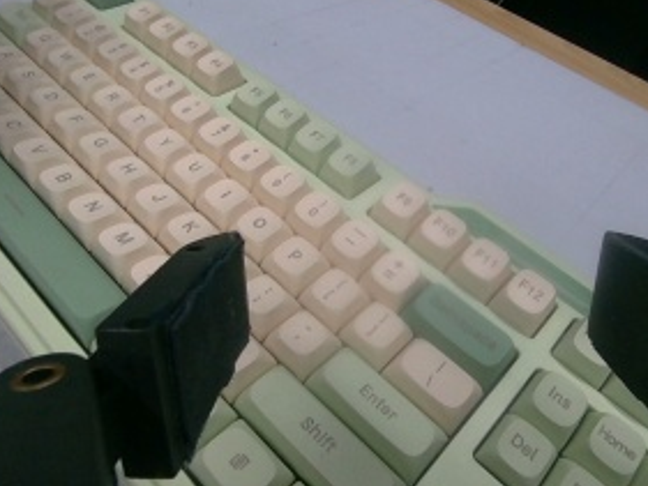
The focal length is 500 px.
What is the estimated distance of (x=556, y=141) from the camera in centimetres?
29.6

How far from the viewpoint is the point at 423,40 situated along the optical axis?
365mm

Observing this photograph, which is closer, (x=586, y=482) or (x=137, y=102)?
(x=586, y=482)

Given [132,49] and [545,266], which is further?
[132,49]

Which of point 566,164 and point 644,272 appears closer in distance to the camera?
point 644,272

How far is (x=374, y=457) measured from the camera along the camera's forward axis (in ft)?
0.431

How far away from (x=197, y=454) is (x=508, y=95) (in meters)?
0.293

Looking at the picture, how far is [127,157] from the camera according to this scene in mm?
200

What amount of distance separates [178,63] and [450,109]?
0.159 meters

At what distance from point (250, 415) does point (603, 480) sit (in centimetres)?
10.0

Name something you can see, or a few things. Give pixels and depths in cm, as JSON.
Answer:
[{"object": "Enter key", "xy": [377, 406], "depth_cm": 14.0}]

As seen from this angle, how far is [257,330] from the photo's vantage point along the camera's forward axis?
0.157 metres

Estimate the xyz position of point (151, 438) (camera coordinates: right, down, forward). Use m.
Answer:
(-0.024, 0.027, 0.071)

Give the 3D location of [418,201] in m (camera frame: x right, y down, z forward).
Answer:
(0.036, -0.016, 0.187)

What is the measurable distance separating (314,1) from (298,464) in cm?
34.9

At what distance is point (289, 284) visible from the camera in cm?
16.9

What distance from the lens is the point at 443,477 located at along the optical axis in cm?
13.4

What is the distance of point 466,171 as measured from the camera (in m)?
0.266
